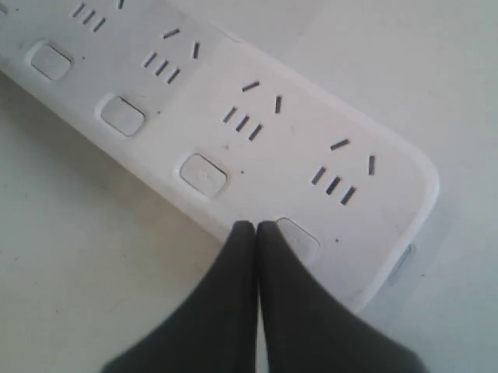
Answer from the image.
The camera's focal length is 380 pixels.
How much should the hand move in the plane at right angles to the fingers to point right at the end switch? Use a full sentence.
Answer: In the wrist camera view, aligning the jaws with the end switch takes a move of 0.02 m right and 0.00 m up.
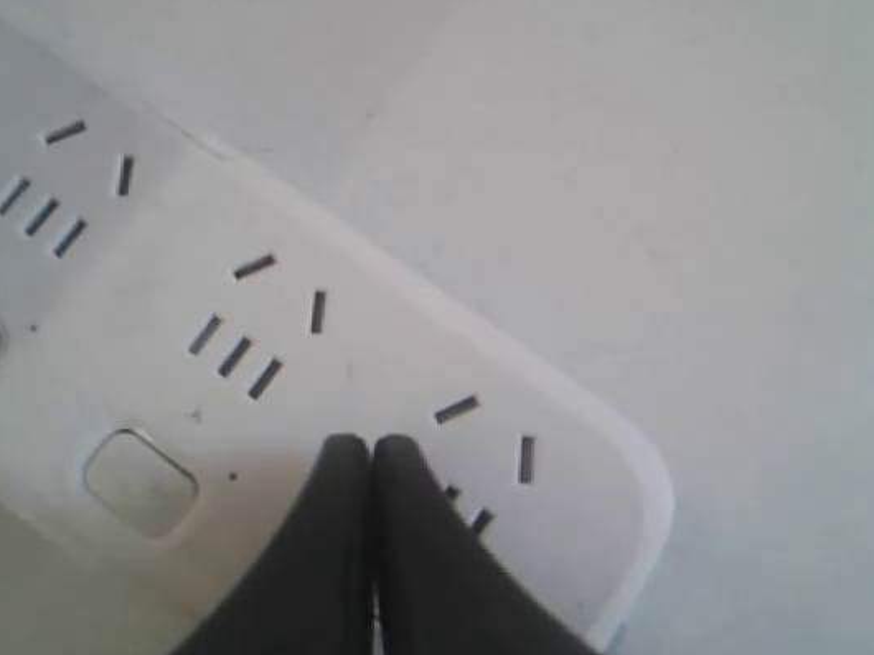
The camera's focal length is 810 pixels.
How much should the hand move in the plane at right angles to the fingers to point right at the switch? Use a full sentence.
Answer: In the wrist camera view, aligning the jaws with the switch takes a move of 0.04 m left and 0.00 m up.
